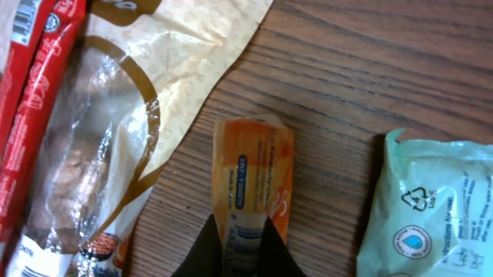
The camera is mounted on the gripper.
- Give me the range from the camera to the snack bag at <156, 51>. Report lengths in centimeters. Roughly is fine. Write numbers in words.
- eleven centimetres
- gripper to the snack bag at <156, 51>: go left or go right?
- left
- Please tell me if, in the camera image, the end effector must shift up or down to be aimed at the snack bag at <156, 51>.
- up
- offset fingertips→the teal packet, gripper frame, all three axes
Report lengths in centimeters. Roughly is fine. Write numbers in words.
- right by seven centimetres / down by zero centimetres / back by zero centimetres
